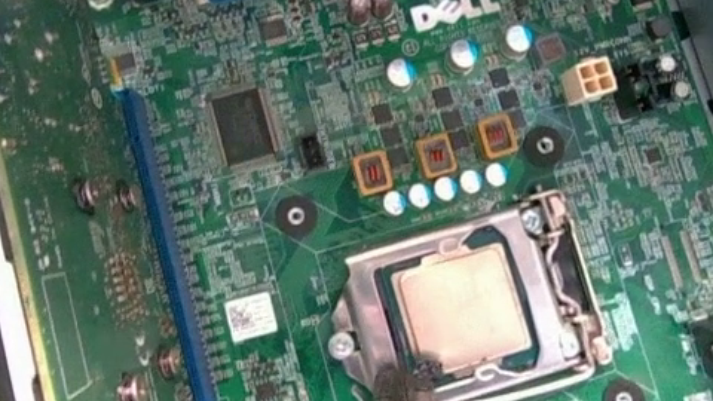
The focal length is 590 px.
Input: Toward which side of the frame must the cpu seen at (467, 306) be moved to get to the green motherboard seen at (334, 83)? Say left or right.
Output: left
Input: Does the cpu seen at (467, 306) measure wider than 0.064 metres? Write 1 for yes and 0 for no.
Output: 0
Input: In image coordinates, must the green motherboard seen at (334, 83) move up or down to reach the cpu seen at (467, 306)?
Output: down
